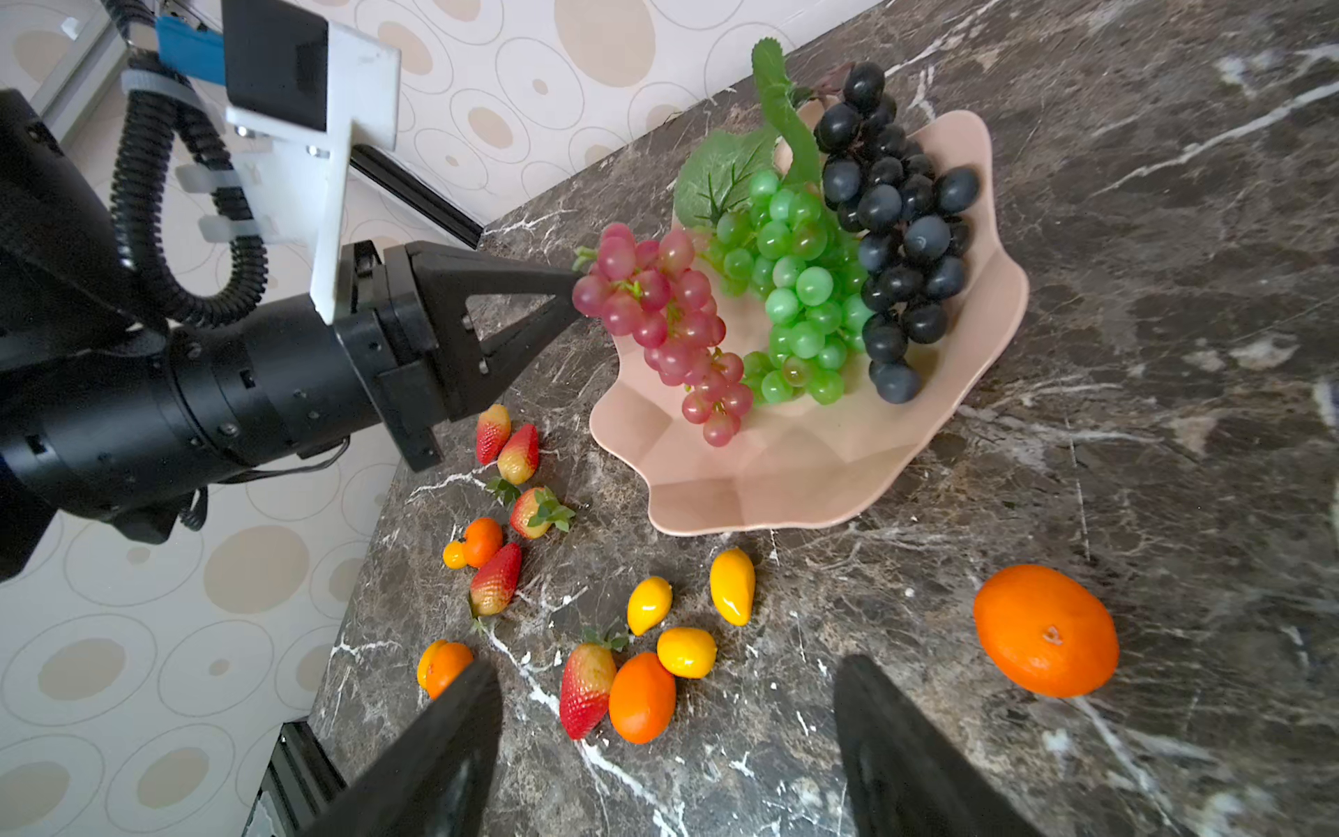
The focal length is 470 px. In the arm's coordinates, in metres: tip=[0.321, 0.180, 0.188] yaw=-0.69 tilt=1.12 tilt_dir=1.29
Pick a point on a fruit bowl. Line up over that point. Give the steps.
Fruit bowl: at (811, 460)
Where the gripper would land: (904, 684)
Gap right in the picture ~ -0.017 m
Gap up in the picture ~ 0.100 m
Picture right, in the arm's axes = (cos(yaw), sin(yaw)) = (cos(-0.69), sin(-0.69)) = (0.771, -0.637)
Picture up, in the arm's axes = (-sin(yaw), cos(yaw)) = (0.637, 0.771)
Move = gap right * picture right + gap up * picture up = -0.017 * (0.771, -0.637) + 0.100 * (0.637, 0.771) = (0.051, 0.088) m
Goal = tip + move = (0.321, 0.180) + (0.051, 0.088) = (0.372, 0.268) m
Distance to move = sqrt(0.051**2 + 0.088**2) = 0.102 m
Lined up already (within 0.02 m)? 0.102 >= 0.02, so no
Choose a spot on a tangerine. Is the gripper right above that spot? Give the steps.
Tangerine: at (1043, 623)
Where the gripper would land: (904, 684)
Gap right in the picture ~ 0.061 m
Gap up in the picture ~ 0.018 m
Picture right, in the arm's axes = (cos(yaw), sin(yaw)) = (cos(-0.69), sin(-0.69)) = (0.771, -0.637)
Picture up, in the arm's axes = (-sin(yaw), cos(yaw)) = (0.637, 0.771)
Move = gap right * picture right + gap up * picture up = 0.061 * (0.771, -0.637) + 0.018 * (0.637, 0.771) = (0.058, -0.025) m
Goal = tip + move = (0.321, 0.180) + (0.058, -0.025) = (0.379, 0.155) m
Distance to move = sqrt(0.058**2 + (-0.025)**2) = 0.063 m
Lined up (within 0.02 m)? 0.063 >= 0.02, so no
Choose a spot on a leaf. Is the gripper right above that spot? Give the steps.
Leaf: at (769, 65)
Where the gripper would land: (904, 684)
Gap right in the picture ~ 0.031 m (measured in the arm's xy plane; from this camera angle, the point appears left of the landing spot)
Gap up in the picture ~ 0.245 m
Picture right, in the arm's axes = (cos(yaw), sin(yaw)) = (cos(-0.69), sin(-0.69)) = (0.771, -0.637)
Picture up, in the arm's axes = (-sin(yaw), cos(yaw)) = (0.637, 0.771)
Move = gap right * picture right + gap up * picture up = 0.031 * (0.771, -0.637) + 0.245 * (0.637, 0.771) = (0.180, 0.169) m
Goal = tip + move = (0.321, 0.180) + (0.180, 0.169) = (0.501, 0.349) m
Distance to move = sqrt(0.180**2 + 0.169**2) = 0.247 m
Lined up (within 0.02 m)? 0.247 >= 0.02, so no
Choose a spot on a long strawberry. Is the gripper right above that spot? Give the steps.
Long strawberry: at (499, 573)
Where the gripper would land: (904, 684)
Gap right in the picture ~ -0.303 m
Gap up in the picture ~ 0.082 m
Picture right, in the arm's axes = (cos(yaw), sin(yaw)) = (cos(-0.69), sin(-0.69)) = (0.771, -0.637)
Picture up, in the arm's axes = (-sin(yaw), cos(yaw)) = (0.637, 0.771)
Move = gap right * picture right + gap up * picture up = -0.303 * (0.771, -0.637) + 0.082 * (0.637, 0.771) = (-0.181, 0.256) m
Goal = tip + move = (0.321, 0.180) + (-0.181, 0.256) = (0.140, 0.436) m
Distance to move = sqrt((-0.181)**2 + 0.256**2) = 0.314 m
Lined up (within 0.02 m)? 0.314 >= 0.02, so no
